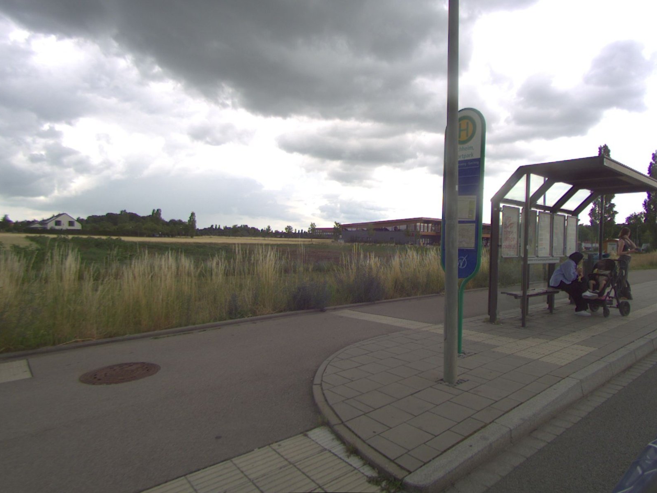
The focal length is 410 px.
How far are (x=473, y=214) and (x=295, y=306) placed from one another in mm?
4349

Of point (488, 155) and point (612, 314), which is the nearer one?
point (488, 155)

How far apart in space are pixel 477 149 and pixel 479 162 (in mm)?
152

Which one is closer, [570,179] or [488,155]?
[488,155]

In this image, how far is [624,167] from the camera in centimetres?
633

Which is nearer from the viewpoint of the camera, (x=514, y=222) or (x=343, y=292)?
(x=514, y=222)

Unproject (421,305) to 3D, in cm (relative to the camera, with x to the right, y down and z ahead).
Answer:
(204, 123, 886)

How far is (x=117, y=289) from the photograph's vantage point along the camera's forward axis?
21.7 ft

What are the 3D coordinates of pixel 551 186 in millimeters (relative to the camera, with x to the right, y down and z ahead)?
(4129, -1065, 7473)

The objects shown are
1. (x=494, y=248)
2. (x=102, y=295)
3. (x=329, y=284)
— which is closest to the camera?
(x=102, y=295)

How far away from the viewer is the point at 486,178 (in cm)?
483

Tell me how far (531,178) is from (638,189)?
3651 mm

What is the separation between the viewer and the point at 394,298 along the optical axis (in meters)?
9.80

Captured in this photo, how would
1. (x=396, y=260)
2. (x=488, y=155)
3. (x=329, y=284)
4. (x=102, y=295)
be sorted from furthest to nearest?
(x=396, y=260) > (x=329, y=284) > (x=102, y=295) > (x=488, y=155)

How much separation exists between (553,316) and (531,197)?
2.35 metres

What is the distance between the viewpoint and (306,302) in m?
8.21

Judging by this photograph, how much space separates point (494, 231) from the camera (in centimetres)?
703

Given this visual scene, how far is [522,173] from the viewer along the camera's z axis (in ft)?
21.9

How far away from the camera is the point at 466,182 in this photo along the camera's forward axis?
4.97m

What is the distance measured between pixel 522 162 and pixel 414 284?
5.01 m

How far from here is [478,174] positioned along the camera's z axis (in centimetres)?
487

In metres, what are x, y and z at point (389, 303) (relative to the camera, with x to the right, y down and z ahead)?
(1.38, 1.24, 9.18)

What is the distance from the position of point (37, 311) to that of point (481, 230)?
649cm
